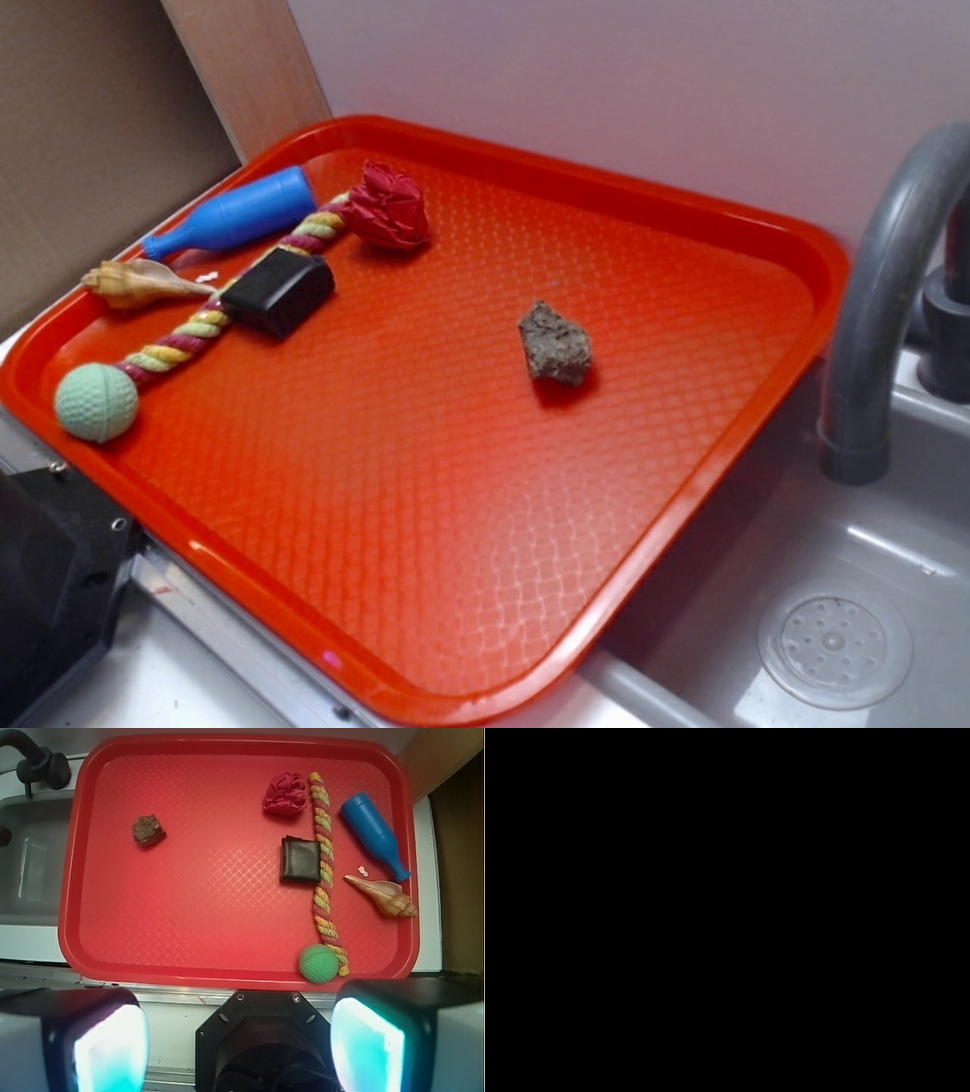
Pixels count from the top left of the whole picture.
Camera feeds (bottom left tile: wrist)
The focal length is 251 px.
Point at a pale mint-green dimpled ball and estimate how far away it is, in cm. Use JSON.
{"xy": [318, 962], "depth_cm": 26.2}
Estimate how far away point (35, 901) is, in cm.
30.4
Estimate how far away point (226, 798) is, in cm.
30.6
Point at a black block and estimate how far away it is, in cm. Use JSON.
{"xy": [301, 861], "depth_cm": 27.6}
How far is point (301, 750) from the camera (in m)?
0.303
